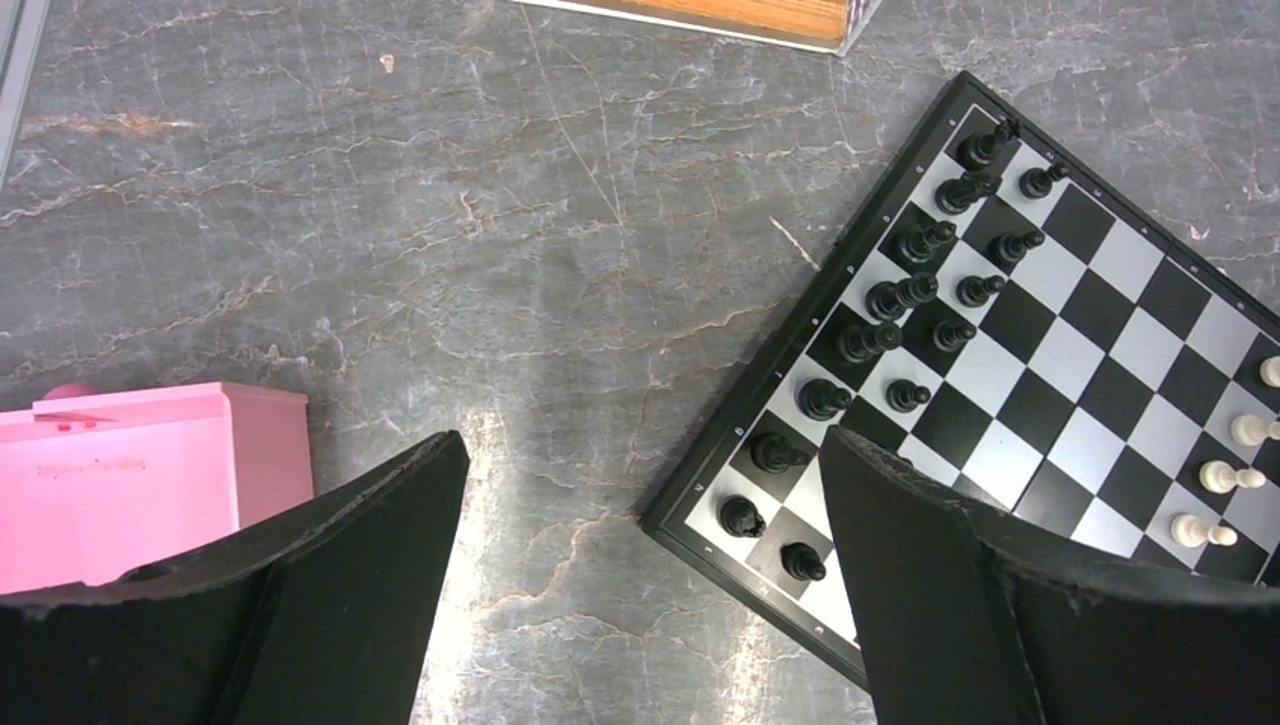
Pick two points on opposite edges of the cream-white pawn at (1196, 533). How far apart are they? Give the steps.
Physical size ≈ 2.8 cm
Opposite edges: (1172, 525), (1229, 544)
Size in pixels = √((1229 − 1172)² + (544 − 525)²) = 60 px
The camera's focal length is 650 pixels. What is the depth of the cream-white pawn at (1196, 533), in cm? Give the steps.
Depth = focal length × physical size / size in pixels = 650 × 2.8 / 60 = 30.3 cm
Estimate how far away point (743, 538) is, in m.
0.295
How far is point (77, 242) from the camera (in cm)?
29.0
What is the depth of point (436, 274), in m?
0.307
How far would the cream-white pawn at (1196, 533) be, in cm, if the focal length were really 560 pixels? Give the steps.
Depth = focal length × physical size / size in pixels = 560 × 2.8 / 60 = 26.1 cm
